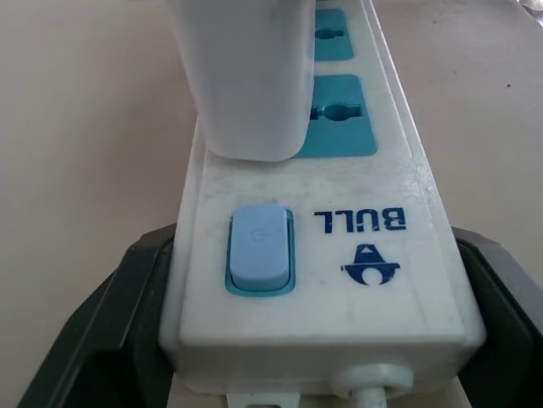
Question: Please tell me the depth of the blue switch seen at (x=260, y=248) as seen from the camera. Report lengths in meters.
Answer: 0.074

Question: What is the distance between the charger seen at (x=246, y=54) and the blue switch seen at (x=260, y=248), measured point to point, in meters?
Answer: 0.035

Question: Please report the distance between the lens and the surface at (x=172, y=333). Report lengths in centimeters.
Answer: 6.8

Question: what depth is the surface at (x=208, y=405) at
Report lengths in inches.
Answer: 3.5

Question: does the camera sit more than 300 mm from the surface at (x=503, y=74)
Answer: No

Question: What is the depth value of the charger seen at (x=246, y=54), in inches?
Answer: 2.6

